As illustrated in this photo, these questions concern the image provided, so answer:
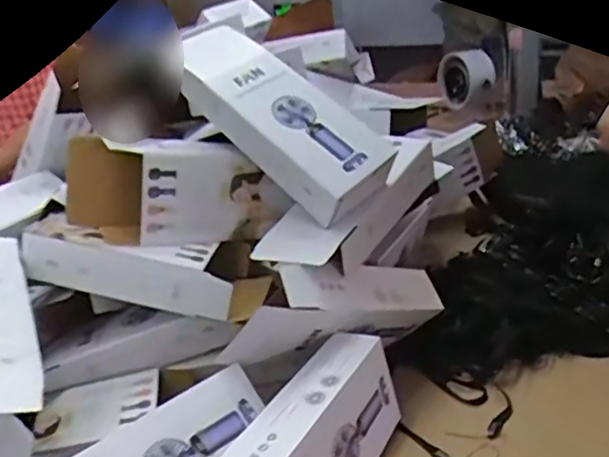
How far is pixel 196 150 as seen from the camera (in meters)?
0.687

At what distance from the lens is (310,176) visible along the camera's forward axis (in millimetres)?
624

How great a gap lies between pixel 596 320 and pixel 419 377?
0.794 ft

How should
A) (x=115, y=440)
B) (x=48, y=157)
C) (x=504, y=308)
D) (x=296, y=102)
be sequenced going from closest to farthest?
(x=115, y=440)
(x=296, y=102)
(x=504, y=308)
(x=48, y=157)

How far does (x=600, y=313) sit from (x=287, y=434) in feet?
1.524

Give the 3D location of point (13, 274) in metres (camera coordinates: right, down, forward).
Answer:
(-0.294, 0.046, 0.644)

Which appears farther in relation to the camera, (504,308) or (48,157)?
(48,157)

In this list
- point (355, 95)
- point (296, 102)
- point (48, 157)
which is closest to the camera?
point (296, 102)

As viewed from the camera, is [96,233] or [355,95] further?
[355,95]

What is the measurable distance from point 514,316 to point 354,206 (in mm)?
259

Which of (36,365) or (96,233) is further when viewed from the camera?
(96,233)

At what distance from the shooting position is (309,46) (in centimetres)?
120.9

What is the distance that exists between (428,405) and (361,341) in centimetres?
12.3

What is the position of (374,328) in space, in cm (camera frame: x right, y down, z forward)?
(7.6, 10.9, 69.4)

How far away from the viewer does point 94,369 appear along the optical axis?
0.707 meters

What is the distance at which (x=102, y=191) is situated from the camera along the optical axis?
26.57 inches

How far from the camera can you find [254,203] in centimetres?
75.1

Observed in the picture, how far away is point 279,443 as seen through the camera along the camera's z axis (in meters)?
0.516

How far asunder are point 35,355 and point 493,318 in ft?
1.633

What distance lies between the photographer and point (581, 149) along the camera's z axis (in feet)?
4.225

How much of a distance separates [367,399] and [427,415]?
9.2cm

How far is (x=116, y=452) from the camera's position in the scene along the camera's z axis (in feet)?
1.806

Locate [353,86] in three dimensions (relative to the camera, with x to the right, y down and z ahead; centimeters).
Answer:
(8.4, -24.7, 110.7)
